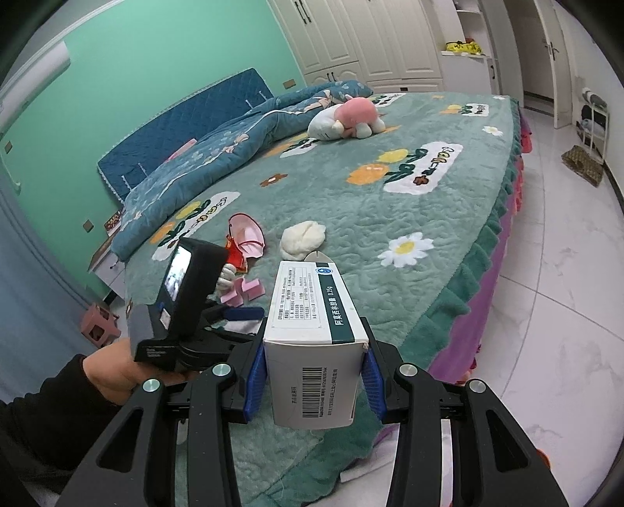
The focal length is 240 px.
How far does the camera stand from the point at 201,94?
1.609m

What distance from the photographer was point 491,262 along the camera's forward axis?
10.25 inches

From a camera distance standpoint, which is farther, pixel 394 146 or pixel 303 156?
pixel 303 156

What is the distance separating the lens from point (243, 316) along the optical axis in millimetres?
295

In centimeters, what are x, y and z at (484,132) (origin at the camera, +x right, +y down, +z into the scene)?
(47.7, -36.5, 46.0)

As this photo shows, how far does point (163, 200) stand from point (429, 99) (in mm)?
1264

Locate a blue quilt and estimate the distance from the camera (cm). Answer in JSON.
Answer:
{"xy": [242, 144], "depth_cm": 90.2}

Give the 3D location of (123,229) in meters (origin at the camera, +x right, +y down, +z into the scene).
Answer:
(-0.767, -0.142, 0.756)

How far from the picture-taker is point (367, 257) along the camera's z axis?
319 mm

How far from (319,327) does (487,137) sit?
677mm

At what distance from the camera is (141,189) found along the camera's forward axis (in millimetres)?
1210

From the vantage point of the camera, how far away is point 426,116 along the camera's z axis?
65.4cm

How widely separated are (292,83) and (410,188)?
2.675 metres

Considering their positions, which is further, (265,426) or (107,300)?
(107,300)

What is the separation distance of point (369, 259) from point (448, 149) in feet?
1.227

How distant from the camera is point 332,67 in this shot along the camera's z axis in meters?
1.913

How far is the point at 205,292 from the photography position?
179mm

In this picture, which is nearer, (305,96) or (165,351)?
(165,351)
